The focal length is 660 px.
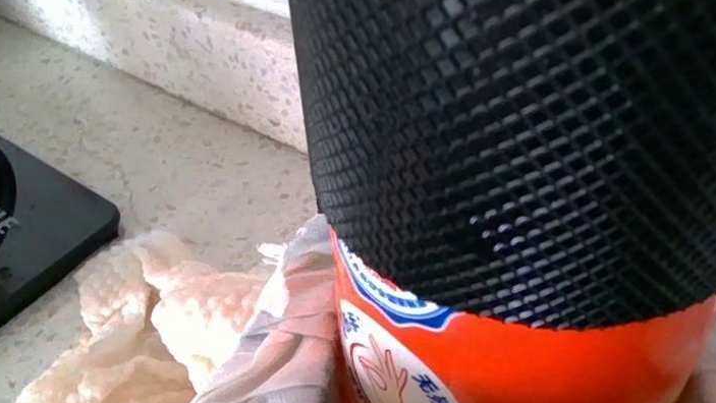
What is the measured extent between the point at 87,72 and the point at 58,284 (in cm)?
9.3

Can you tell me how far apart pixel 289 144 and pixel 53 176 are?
68mm

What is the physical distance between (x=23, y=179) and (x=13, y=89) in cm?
5.9

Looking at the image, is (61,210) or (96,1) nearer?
(61,210)

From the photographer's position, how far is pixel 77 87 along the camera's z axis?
0.769ft

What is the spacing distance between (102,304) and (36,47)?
6.11 inches

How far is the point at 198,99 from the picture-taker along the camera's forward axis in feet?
0.733

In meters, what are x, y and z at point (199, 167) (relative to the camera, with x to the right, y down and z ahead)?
(-0.046, -0.010, 0.202)

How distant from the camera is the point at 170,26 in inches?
9.34

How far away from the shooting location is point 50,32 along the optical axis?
263mm

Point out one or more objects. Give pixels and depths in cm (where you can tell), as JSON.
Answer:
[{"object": "black mesh sleeve", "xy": [561, 114]}, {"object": "crumpled cloth", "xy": [114, 368], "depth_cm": 13.3}]

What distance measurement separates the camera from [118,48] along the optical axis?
247 mm

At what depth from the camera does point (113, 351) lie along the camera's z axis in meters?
0.135

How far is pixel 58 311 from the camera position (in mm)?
167

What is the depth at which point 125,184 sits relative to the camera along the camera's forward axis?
19.6 centimetres

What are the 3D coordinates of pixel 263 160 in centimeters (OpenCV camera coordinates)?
(-2.9, -1.3, 21.5)
